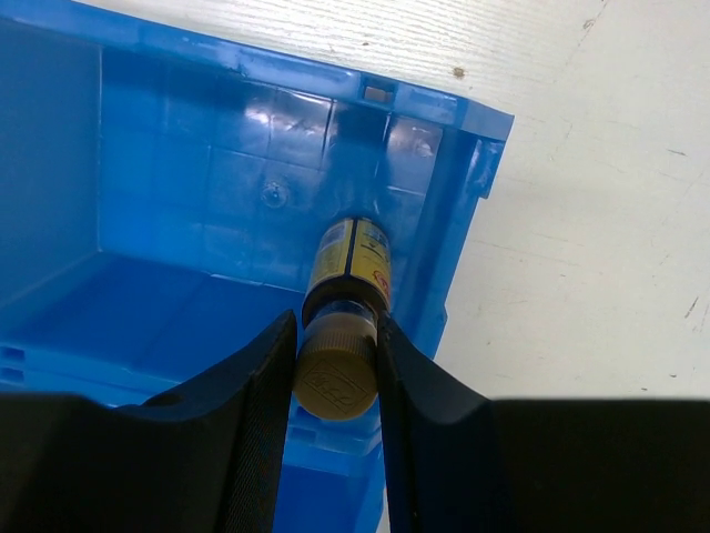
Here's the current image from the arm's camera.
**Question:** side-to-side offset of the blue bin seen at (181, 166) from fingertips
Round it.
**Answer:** Left by 4 inches.

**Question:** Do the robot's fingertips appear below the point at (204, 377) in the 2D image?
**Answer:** No.

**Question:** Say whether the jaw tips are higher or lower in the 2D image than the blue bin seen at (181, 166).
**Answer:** Lower.

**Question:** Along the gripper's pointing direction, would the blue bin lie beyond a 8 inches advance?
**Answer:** No.

